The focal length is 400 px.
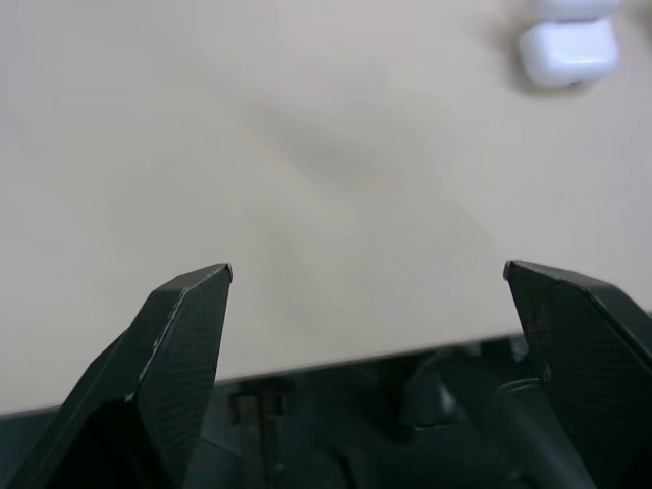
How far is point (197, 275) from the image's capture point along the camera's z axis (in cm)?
8.8

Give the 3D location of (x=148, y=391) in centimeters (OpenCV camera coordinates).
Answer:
(-2.6, 2.1, 5.9)

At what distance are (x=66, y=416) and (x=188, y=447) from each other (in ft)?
0.074

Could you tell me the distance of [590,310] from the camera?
69 mm

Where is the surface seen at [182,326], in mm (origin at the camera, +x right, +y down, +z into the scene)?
(-25, 14, 70)

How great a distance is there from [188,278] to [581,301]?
0.249 ft

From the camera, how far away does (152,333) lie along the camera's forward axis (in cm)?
6.4

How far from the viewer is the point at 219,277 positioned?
3.73 inches

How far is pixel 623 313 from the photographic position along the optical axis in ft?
0.218

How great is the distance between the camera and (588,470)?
7.1cm

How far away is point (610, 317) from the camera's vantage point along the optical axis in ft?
0.215

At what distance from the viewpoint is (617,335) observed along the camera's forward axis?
0.209 ft

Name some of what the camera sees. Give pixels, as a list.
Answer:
- case (566, 51)
